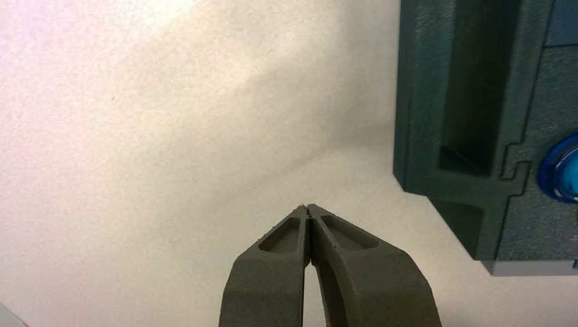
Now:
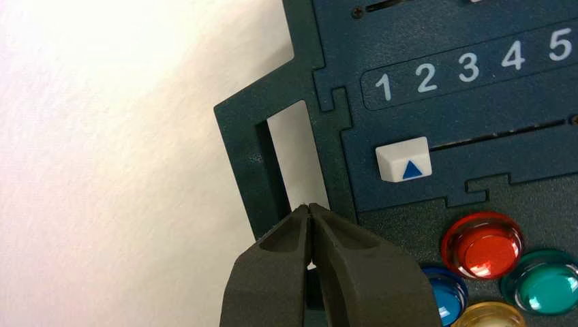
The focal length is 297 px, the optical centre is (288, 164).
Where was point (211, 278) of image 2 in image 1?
[231, 189]
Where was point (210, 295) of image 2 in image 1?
[227, 207]
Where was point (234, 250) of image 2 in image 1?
[261, 158]
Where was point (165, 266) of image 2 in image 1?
[184, 169]
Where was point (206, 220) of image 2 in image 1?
[238, 121]
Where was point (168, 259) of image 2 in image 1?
[188, 162]
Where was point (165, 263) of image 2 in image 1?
[184, 166]
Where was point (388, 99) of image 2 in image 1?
out of view
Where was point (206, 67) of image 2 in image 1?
out of view
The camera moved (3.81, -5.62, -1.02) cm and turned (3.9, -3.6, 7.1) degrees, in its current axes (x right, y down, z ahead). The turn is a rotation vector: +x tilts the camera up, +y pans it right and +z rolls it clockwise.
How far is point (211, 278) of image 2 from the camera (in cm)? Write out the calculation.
In image 1: (231, 189)
Lens distortion: small
With the camera's turn undone = (231, 189) rotated by (-3.9, 3.6, -7.1) degrees = (254, 215)
Disparity in y = 215 - 278 = -63 px
Pixels from centre = 215 - 164 = 51 px
Depth = (focal length × move down - pixels from centre × move ahead) / disparity = (297 × (-5.62) - 51 × (-1.02)) / (-63) = (-1669.14 - (-52.02)) / (-63) = -1617.12 / (-63) = 25.7 cm
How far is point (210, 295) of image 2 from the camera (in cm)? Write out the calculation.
In image 1: (227, 207)
Lens distortion: small
With the camera's turn undone = (227, 207) rotated by (-3.9, 3.6, -7.1) degrees = (253, 233)
Disparity in y = 233 - 295 = -62 px
Pixels from centre = 233 - 164 = 69 px
Depth = (focal length × move down - pixels from centre × move ahead) / disparity = (297 × (-5.62) - 69 × (-1.02)) / (-62) = (-1669.14 - (-70.38)) / (-62) = -1598.76 / (-62) = 25.8 cm
